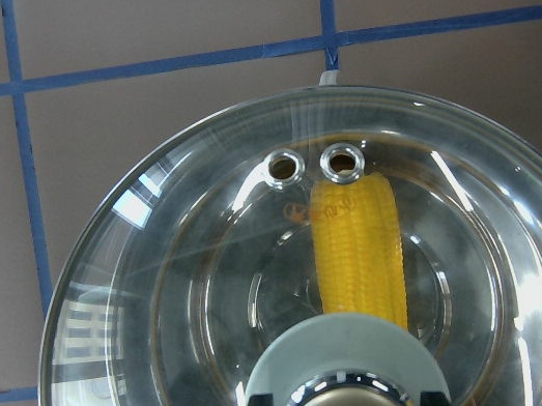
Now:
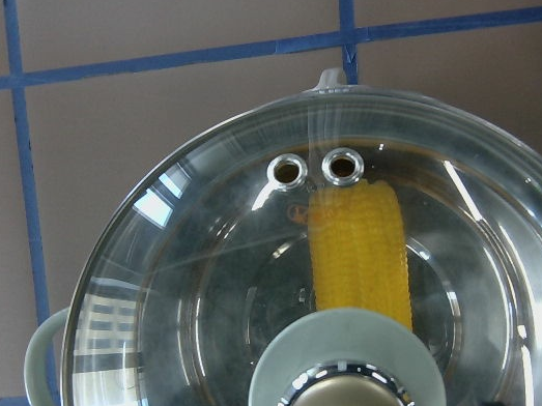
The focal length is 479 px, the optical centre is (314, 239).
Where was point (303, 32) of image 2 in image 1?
[288, 37]
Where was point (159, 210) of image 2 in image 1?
moved
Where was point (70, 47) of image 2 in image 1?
[68, 54]
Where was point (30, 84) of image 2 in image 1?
[30, 90]
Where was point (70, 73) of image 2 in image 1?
[69, 79]
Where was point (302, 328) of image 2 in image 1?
moved
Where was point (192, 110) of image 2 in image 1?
[185, 111]
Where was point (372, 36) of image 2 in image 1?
[352, 40]
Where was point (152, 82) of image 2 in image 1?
[147, 86]
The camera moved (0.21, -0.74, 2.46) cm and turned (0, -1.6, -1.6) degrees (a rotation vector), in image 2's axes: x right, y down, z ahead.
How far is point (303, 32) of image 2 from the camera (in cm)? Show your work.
Match in image 1: (288, 37)
Lens distortion: small
Corrected for the turn = (288, 37) rotated by (0, 1.6, 1.6) degrees = (307, 37)
Parallax in y = 37 - 32 = 5 px, too small to triangulate
Depth: about 33.0 cm
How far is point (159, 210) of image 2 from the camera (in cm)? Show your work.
Match in image 1: it moved, so can't triangulate
Depth: about 21.0 cm
